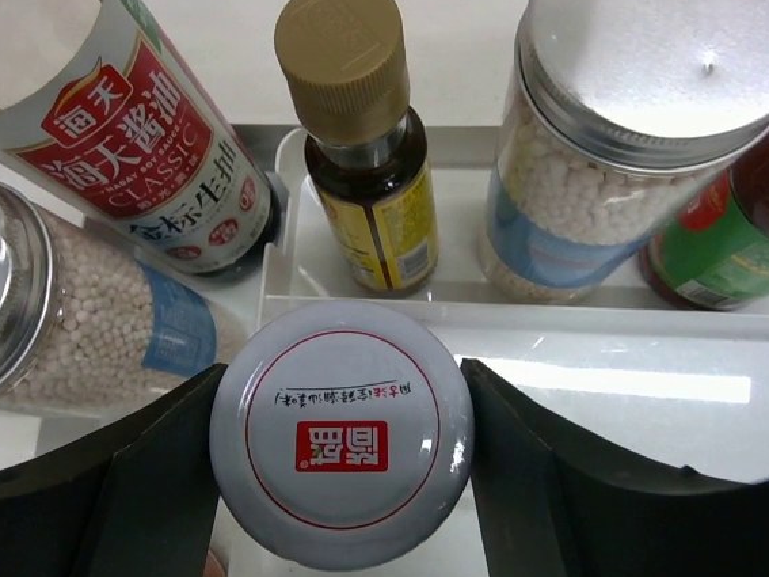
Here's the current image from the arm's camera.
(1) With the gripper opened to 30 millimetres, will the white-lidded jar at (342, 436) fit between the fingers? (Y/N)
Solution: N
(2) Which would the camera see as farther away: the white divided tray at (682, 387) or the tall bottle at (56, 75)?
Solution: the white divided tray
